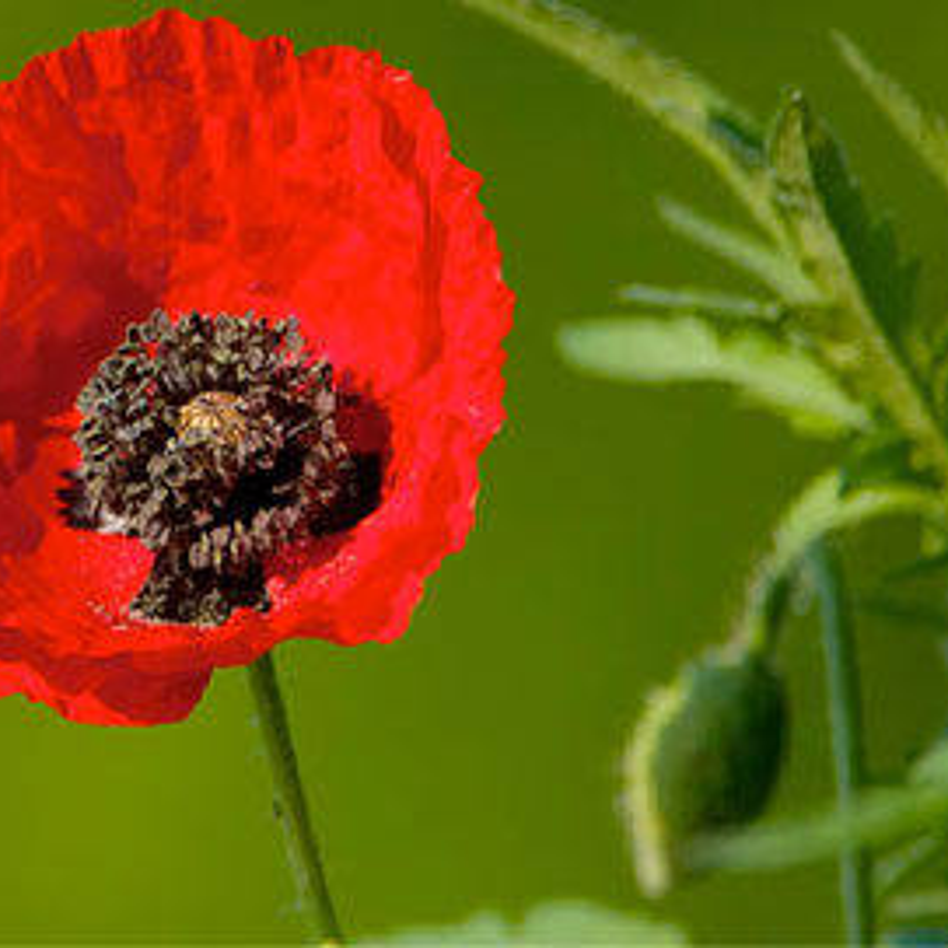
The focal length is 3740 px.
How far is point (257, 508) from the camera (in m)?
0.306
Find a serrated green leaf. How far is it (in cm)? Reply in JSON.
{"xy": [858, 292], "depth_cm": 30.3}
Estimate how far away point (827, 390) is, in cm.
32.3
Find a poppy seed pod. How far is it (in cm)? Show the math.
Location: (701, 757)
Endpoints: (638, 883), (757, 655)
Apparent size = sqrt((757 - 638)**2 + (883 - 655)**2) = 257 px
Actual size ~ 2.2 cm
Depth = focal length * actual size / apparent size = 3740 * 2.2 / 257 = 32.0 cm
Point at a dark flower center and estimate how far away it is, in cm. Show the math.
Location: (211, 460)
Endpoints: (197, 624), (225, 316)
Apparent size = sqrt((225 - 197)**2 + (624 - 316)**2) = 309 px
Actual size ~ 2.5 cm
Depth = focal length * actual size / apparent size = 3740 * 2.5 / 309 = 30.3 cm
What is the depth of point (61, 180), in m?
0.296
